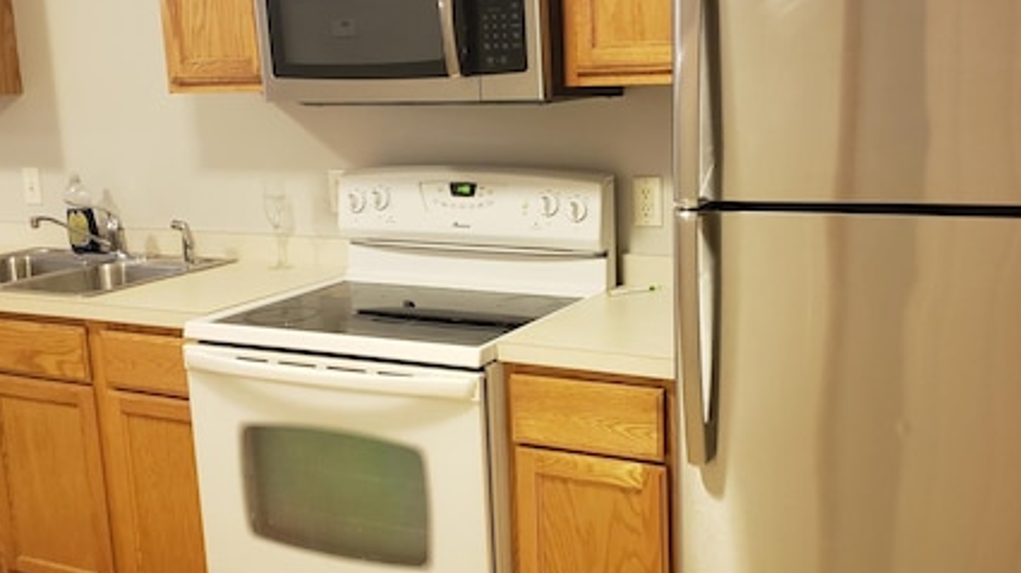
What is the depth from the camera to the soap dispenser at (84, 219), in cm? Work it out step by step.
Edges: (72, 175), (87, 252)
True size across the view ~ 23.3 cm
Size in the image = sqrt((87 - 72)**2 + (252 - 175)**2) = 78 px
Focal length ~ 1150 px
Depth = focal length * true size / size in the image = 1150 * 23.3 / 78 = 343.5 cm
